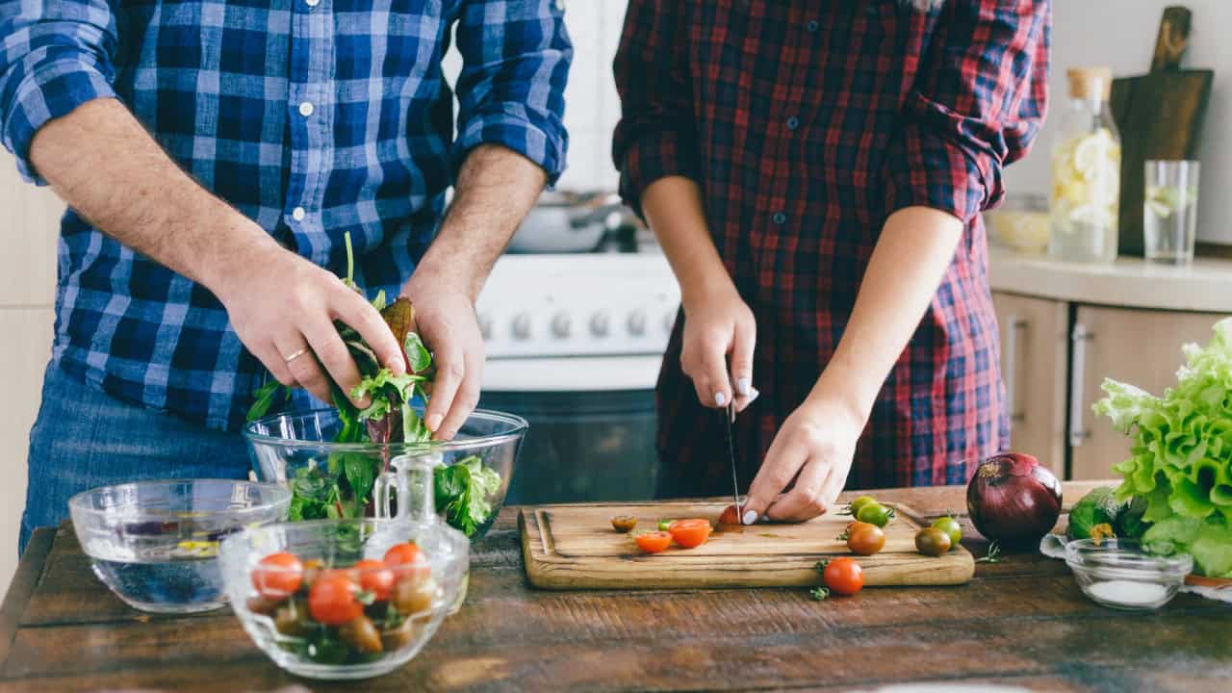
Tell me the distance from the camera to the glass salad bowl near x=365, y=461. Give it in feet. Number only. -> 4.8
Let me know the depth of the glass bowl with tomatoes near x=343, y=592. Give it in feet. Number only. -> 4.1
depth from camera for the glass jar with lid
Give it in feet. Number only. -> 9.2
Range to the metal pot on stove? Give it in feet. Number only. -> 9.4
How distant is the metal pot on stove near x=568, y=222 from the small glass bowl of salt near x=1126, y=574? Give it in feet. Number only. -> 5.0
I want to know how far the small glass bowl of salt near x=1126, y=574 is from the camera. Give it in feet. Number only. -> 4.8
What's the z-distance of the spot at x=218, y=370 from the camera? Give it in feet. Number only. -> 5.8
